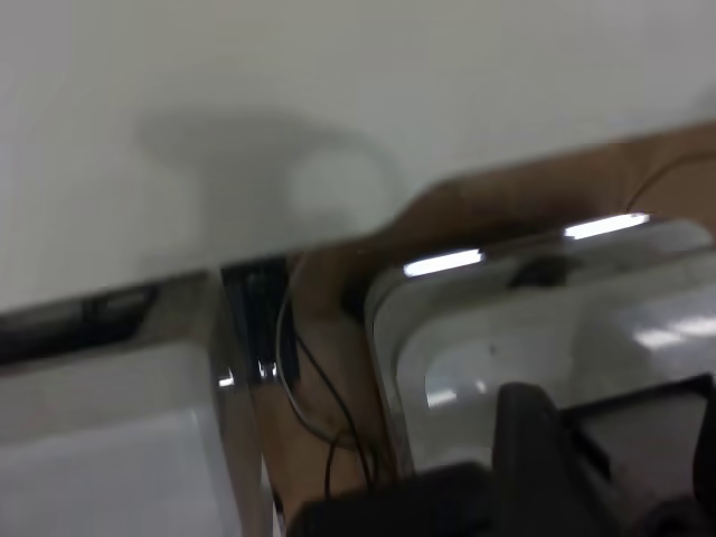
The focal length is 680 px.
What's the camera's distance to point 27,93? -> About 15.4 inches
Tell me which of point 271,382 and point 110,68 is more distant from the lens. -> Point 271,382
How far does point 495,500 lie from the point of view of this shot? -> About 3.5 inches
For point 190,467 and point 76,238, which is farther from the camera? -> Point 190,467
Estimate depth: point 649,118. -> About 17.6 inches
